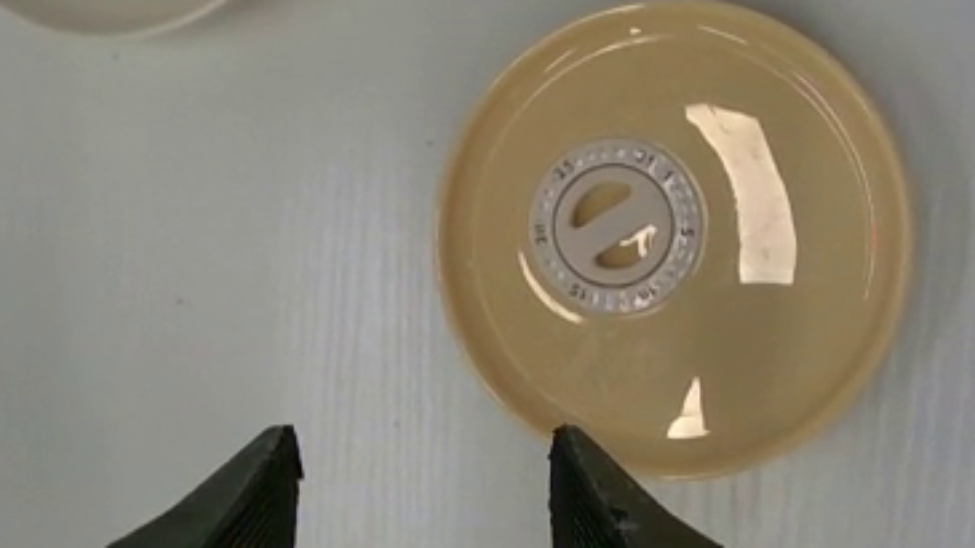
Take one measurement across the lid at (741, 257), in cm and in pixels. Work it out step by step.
True size: about 11.4 cm
Edges: (460, 148), (899, 319)
Size in the image = sqrt((899 - 460)^2 + (319 - 148)^2) = 471 px
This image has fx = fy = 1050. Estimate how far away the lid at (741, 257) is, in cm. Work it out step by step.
Distance = focal length * true size / size in the image = 1050 * 11.4 / 471 = 25.4 cm
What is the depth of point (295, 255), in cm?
31.4
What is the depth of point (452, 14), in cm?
28.5
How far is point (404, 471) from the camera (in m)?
0.303
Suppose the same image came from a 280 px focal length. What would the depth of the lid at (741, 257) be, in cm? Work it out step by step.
Distance = focal length * true size / size in the image = 280 * 11.4 / 471 = 6.8 cm
